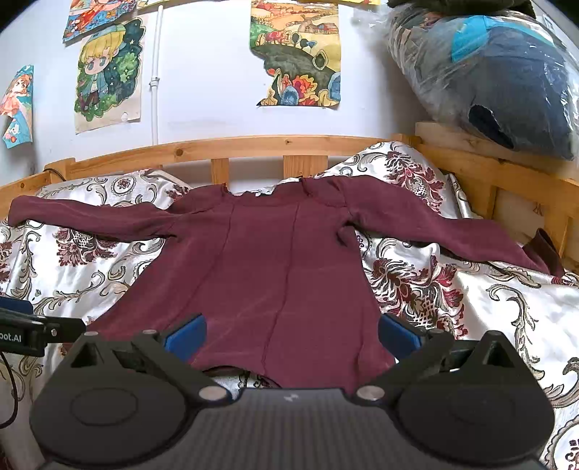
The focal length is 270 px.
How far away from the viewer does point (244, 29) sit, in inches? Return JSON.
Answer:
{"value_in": 21.3}
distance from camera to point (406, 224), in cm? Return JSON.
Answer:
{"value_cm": 40.7}
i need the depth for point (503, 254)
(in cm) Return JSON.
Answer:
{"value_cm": 30.4}
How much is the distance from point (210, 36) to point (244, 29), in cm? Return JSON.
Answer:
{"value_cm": 9.4}
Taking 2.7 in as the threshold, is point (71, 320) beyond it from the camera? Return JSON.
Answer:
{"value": true}
